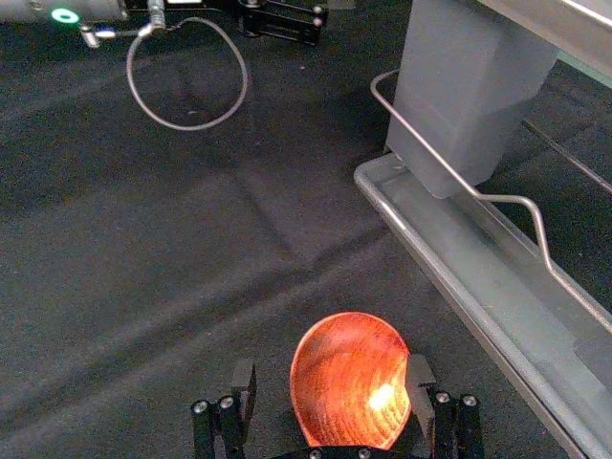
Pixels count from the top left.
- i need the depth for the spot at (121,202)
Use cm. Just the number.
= 27.3
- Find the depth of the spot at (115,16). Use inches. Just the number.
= 8.7
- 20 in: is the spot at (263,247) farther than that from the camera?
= No
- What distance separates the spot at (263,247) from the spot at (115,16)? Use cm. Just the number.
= 16.6
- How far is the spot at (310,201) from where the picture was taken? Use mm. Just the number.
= 280
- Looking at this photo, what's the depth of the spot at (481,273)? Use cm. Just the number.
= 23.7
